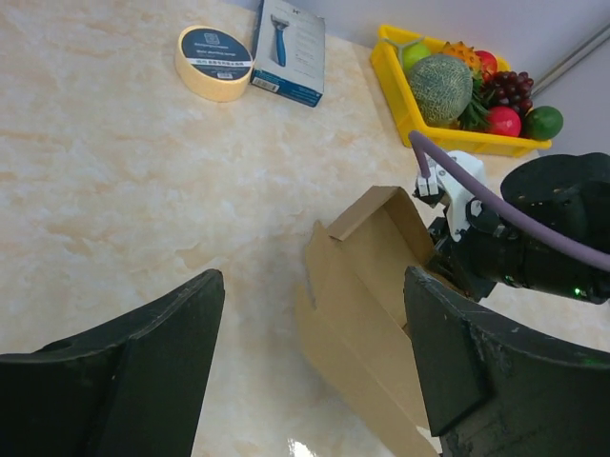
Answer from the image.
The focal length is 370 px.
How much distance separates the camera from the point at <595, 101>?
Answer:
Approximately 0.812 m.
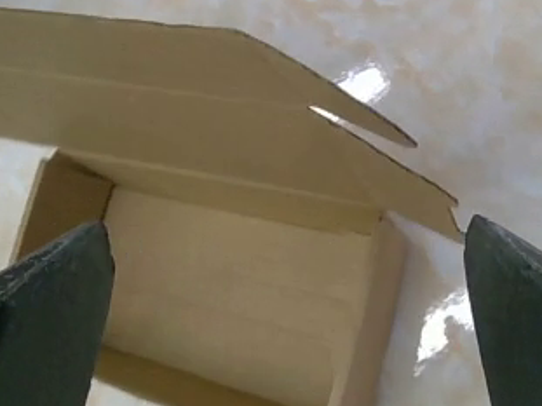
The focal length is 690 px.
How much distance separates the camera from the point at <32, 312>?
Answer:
Approximately 0.107 m.
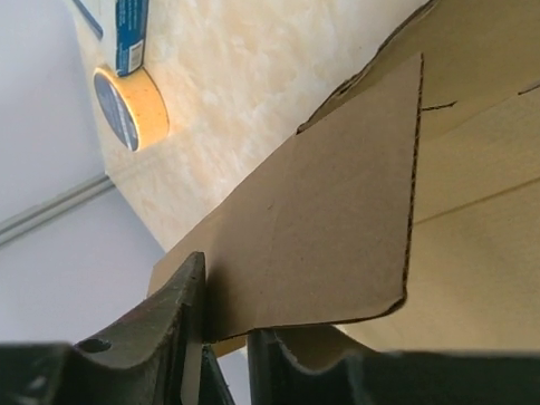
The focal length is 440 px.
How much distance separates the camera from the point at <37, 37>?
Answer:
Approximately 0.548 m.
